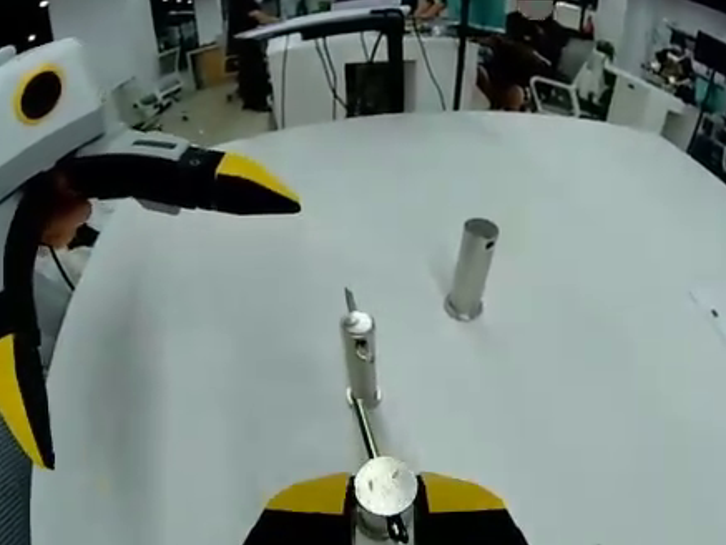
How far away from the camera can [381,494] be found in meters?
0.096

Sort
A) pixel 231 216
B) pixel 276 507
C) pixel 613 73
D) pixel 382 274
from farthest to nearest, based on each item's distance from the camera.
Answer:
pixel 613 73 > pixel 231 216 > pixel 382 274 > pixel 276 507

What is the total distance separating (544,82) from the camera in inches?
69.41

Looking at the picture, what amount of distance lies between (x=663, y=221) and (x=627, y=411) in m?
0.301

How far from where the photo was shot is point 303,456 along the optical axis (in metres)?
0.155

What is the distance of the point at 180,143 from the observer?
0.533 feet

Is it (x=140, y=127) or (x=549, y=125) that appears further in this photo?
(x=140, y=127)

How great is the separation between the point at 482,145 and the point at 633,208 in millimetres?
210

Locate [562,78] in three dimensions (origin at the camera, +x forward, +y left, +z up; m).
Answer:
(1.752, -1.255, 1.301)

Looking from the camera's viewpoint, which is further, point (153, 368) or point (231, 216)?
point (231, 216)

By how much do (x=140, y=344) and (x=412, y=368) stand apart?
0.616 feet

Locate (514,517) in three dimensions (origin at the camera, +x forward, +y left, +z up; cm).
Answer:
(12.4, -7.2, -11.3)

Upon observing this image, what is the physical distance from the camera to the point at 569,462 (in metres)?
0.140

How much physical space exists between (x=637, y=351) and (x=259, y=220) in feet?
1.064

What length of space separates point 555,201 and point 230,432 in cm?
35.3

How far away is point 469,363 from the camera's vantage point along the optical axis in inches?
7.54

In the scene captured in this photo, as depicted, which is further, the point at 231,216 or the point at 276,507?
the point at 231,216

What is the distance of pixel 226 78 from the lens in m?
3.791

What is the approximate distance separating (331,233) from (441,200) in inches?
4.31

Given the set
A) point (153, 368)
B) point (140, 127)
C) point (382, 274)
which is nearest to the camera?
point (153, 368)

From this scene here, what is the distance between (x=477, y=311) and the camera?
0.214 metres

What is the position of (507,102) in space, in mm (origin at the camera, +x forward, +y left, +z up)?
(1872, -876, 1084)

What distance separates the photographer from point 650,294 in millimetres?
225
